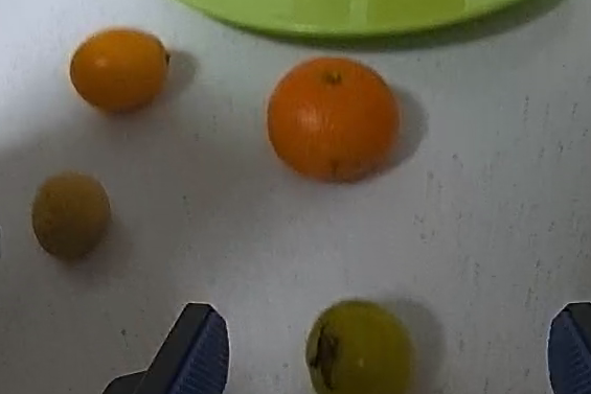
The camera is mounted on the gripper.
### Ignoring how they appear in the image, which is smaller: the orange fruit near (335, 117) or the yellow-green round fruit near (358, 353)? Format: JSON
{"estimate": "yellow-green round fruit"}

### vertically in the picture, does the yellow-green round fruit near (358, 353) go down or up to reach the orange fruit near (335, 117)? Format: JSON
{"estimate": "up"}

